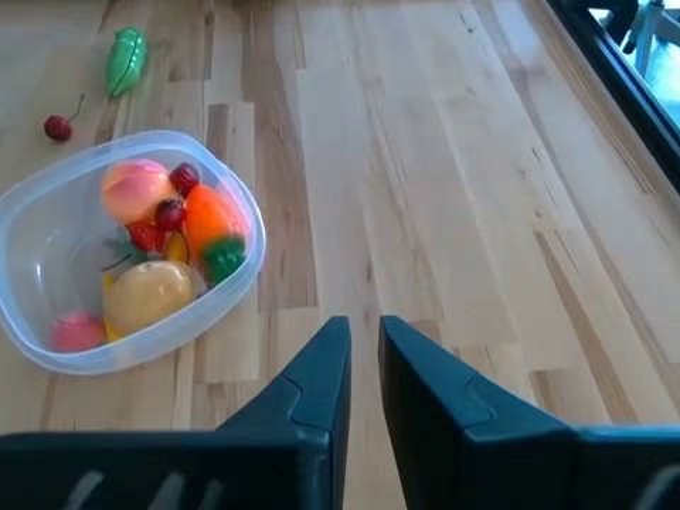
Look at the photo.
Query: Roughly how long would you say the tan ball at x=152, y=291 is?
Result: 5.8 centimetres
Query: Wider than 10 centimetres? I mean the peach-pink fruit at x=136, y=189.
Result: No
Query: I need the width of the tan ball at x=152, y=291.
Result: 3.8 centimetres
